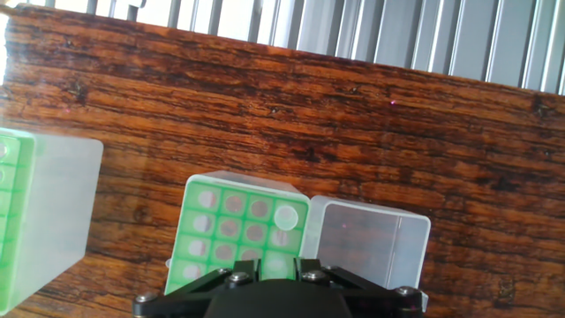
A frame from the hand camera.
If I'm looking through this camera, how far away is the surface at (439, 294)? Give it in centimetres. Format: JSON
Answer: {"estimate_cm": 41.4}
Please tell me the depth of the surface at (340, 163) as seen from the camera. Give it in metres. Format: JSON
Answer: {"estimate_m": 0.407}
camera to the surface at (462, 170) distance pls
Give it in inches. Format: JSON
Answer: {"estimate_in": 16.2}
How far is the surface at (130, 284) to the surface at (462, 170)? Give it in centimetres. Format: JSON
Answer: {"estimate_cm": 35.6}
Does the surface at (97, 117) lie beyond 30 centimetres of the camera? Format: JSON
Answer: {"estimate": true}
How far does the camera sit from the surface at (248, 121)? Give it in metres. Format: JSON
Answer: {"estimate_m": 0.403}
